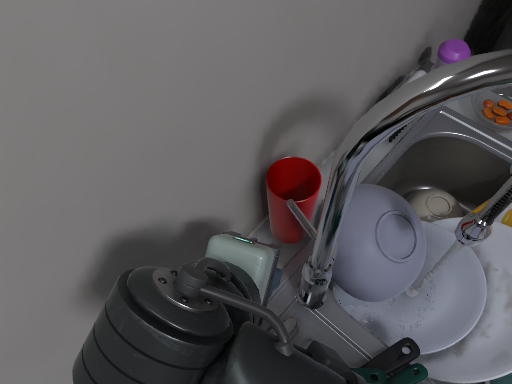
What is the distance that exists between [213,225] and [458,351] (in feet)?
1.199

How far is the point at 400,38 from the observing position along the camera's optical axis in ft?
1.995

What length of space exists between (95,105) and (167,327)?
14.3cm

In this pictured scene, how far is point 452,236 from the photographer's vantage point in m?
0.623

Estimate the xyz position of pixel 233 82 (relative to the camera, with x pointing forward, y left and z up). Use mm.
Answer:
(346, 19, 93)

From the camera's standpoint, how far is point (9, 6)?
0.181 m

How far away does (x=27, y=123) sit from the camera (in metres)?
0.221

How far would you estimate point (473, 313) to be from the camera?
1.802 feet

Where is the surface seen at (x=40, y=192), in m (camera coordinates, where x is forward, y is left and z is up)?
(0.255, 0.136, 0.000)

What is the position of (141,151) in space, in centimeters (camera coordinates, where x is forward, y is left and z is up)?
(30.6, 8.7, 3.1)

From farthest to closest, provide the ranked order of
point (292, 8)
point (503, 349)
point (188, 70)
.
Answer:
point (503, 349)
point (292, 8)
point (188, 70)

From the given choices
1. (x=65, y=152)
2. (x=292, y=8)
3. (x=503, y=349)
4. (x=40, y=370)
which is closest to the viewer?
(x=65, y=152)

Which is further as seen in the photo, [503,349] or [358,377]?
[503,349]

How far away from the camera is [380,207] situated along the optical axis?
559 millimetres

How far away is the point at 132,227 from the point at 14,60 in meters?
0.186

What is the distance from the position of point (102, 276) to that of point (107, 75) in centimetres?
19.7

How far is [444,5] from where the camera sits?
681 mm

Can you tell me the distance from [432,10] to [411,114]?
51.4cm

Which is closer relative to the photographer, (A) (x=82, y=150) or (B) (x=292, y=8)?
(A) (x=82, y=150)

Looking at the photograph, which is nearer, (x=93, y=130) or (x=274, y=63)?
(x=93, y=130)

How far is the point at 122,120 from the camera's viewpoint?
0.273 meters

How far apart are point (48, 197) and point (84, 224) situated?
4.8cm

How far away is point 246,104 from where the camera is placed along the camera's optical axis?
0.382 m
